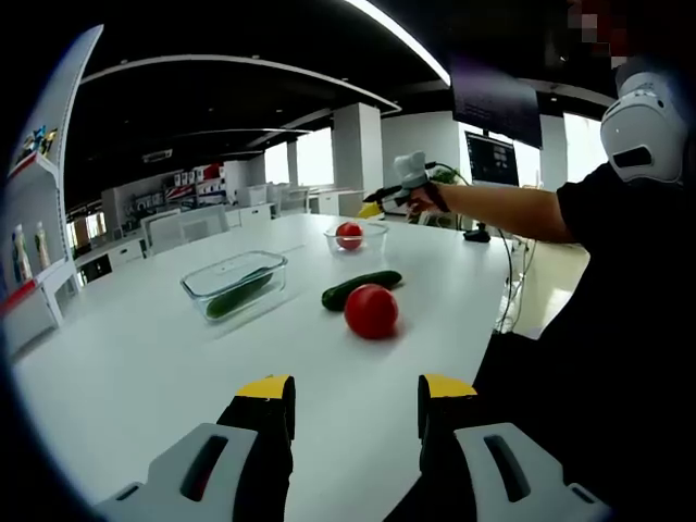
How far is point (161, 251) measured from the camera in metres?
0.853

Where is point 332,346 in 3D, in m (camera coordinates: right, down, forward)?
(-0.029, 0.101, 0.275)

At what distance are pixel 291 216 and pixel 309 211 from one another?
1713mm

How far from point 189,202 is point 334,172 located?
12.729 feet

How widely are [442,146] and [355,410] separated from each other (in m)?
4.929

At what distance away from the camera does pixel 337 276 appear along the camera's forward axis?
0.474 metres

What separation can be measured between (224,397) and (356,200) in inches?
171.74

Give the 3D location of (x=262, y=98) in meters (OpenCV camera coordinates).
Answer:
(-1.690, -3.045, 3.129)

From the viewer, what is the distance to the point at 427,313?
0.331 metres

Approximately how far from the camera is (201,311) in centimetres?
30.5

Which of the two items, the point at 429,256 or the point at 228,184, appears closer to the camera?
the point at 429,256

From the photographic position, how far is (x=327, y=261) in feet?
1.851

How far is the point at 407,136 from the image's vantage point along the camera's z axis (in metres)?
4.367

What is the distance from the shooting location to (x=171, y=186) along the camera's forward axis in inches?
166.85

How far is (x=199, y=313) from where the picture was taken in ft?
1.126

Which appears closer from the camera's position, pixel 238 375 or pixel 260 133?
pixel 238 375
